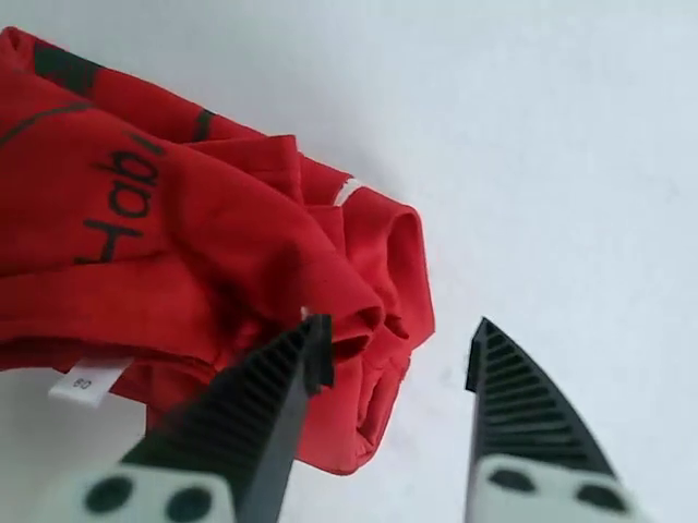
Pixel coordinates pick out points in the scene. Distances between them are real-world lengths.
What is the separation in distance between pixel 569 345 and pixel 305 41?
0.506ft

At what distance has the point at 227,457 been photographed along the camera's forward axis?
0.083m

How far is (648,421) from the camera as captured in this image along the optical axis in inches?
8.16

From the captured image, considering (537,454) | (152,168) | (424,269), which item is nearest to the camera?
(537,454)

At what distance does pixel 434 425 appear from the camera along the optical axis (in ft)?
0.674

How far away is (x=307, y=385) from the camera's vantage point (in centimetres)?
11.7

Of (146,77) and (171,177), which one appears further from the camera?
(146,77)

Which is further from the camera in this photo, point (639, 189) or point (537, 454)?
point (639, 189)

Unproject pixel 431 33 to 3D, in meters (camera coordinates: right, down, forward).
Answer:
(0.025, -0.080, 0.174)

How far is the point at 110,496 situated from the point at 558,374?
17.6 centimetres

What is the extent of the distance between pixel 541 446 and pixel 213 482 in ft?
0.177

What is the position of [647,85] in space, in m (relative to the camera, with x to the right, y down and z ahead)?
(0.104, -0.064, 0.179)

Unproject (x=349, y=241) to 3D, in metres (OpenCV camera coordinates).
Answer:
(-0.003, -0.007, 0.156)

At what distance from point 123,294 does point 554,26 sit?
0.166 m

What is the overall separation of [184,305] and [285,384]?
0.174 ft

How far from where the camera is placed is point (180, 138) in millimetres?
166

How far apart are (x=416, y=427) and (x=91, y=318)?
13.2 cm

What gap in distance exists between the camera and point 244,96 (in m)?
0.176

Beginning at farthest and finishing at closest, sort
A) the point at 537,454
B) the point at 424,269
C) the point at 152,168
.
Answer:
the point at 424,269 → the point at 152,168 → the point at 537,454

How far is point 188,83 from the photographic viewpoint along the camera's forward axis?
17.5 cm

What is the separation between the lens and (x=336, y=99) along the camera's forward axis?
17.7cm

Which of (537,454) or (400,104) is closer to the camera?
(537,454)

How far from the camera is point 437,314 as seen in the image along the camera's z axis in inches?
7.67
